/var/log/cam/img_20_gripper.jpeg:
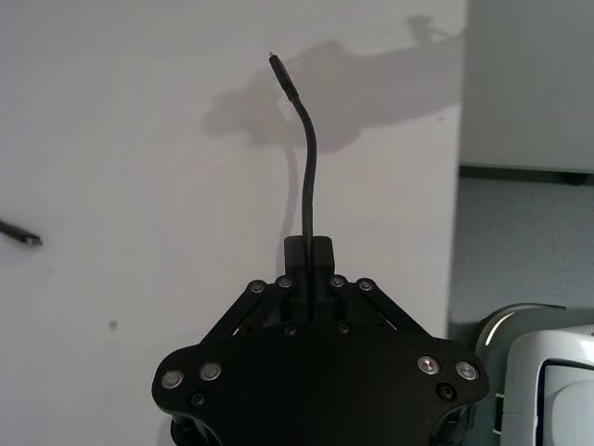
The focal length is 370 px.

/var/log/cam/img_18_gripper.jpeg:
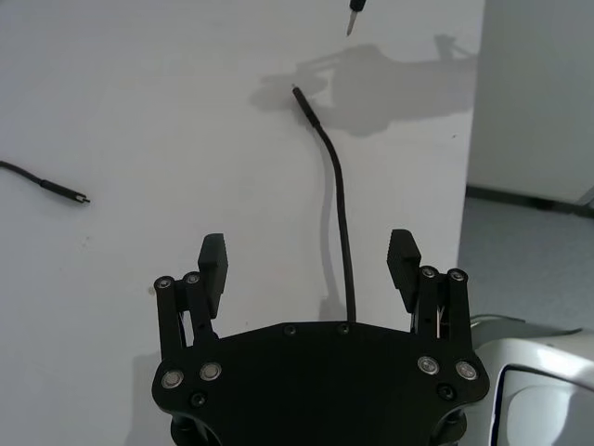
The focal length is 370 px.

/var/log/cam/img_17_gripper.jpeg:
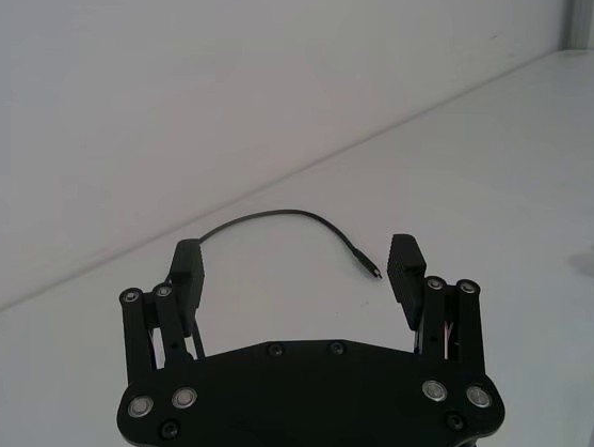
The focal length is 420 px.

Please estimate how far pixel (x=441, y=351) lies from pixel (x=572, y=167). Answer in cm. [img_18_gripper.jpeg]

approximately 141.6 cm

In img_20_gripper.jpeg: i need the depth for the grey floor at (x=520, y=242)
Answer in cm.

approximately 126.0 cm

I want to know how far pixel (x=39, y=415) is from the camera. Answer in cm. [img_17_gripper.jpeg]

approximately 35.3 cm

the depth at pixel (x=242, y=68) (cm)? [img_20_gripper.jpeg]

approximately 33.5 cm

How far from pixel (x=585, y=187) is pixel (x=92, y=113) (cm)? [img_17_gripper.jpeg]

approximately 58.0 cm

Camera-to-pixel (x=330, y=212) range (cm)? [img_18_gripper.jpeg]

approximately 27.2 cm

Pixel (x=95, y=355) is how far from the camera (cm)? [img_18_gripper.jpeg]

approximately 23.5 cm

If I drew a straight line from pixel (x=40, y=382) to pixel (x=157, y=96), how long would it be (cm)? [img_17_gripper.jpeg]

approximately 31.2 cm

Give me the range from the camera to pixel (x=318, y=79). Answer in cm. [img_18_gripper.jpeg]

approximately 34.3 cm

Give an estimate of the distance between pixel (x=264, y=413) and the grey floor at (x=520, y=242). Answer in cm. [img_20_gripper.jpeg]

approximately 141.0 cm

